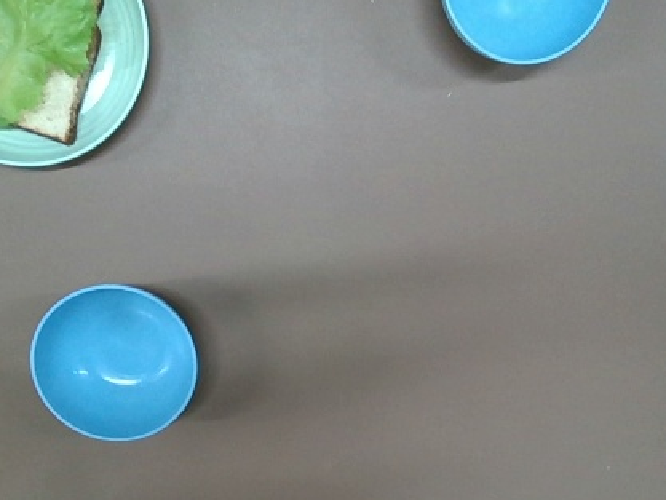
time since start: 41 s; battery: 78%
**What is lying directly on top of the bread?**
A piece of lettuce.

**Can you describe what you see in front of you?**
I see a plain grey-brown surface with two blue bowls on it, one of them partly cut off at the top edge. In the upper left corner, a pale green plate holds a slice of bread topped with lettuce.

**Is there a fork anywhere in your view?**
No, there isn't.

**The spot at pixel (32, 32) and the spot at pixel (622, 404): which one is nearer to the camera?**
the spot at pixel (32, 32)

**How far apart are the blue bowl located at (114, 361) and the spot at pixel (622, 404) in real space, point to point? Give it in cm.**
approx. 48.2 cm

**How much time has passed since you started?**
41 seconds have passed since I started.

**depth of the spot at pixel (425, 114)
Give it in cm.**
approx. 54.1 cm

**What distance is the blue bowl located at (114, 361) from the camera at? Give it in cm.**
approx. 53.0 cm

